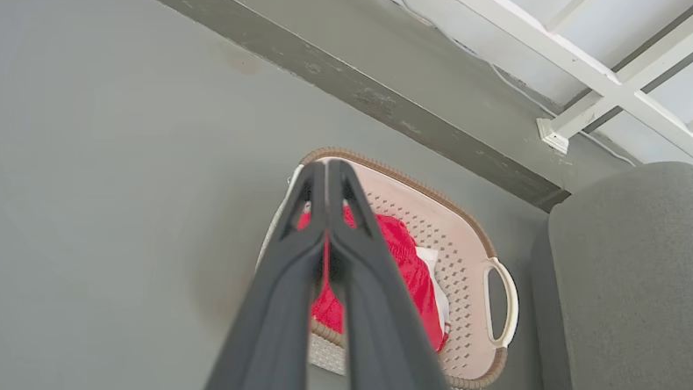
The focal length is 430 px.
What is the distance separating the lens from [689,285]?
1.675 ft

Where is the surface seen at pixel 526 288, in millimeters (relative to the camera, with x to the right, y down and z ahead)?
(307, 158, 779)

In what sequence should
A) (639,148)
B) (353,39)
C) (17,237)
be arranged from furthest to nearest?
(639,148) > (353,39) > (17,237)

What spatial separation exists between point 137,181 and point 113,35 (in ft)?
0.843

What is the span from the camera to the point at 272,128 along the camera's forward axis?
0.677m

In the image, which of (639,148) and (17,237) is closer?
(17,237)

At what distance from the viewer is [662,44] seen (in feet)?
2.612

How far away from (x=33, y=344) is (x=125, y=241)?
0.134 m

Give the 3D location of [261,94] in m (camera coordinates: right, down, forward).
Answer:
(-0.142, -0.169, 0.702)

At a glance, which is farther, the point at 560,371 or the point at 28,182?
the point at 560,371

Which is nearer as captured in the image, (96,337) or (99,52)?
(96,337)

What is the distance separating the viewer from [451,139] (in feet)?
2.732

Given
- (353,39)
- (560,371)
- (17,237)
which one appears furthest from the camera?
(353,39)

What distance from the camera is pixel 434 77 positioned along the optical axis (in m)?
0.870

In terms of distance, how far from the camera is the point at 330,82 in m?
0.767

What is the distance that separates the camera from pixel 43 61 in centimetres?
52.6

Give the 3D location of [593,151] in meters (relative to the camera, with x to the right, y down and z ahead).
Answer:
(0.595, -0.107, 1.074)

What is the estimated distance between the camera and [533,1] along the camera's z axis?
3.184 ft

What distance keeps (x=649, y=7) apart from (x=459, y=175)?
592mm

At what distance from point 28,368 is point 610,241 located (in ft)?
2.291

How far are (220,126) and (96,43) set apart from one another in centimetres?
22.0

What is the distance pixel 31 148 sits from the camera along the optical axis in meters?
0.469

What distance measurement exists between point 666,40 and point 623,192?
370 millimetres
